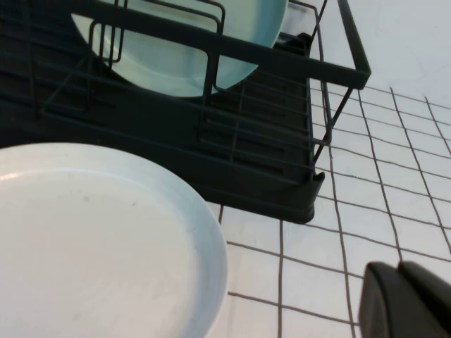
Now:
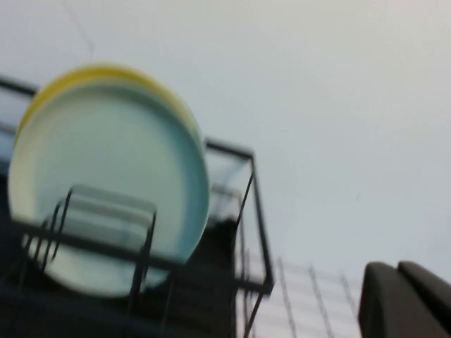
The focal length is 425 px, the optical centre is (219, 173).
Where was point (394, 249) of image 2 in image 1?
out of view
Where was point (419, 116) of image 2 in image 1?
out of view
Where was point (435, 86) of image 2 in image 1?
out of view
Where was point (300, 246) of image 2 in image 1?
[380, 64]
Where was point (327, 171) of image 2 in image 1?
out of view
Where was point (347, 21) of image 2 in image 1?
out of view
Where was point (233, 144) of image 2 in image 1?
out of view
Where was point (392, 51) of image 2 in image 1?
out of view
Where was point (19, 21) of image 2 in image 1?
out of view
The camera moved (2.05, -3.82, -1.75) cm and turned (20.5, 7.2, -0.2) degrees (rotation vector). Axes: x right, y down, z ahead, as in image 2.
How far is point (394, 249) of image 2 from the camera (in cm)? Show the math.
Match in image 1: out of view, so can't triangulate
Estimated depth: about 63.1 cm
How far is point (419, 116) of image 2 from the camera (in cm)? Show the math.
Match in image 1: out of view, so can't triangulate
Estimated depth: about 55.2 cm
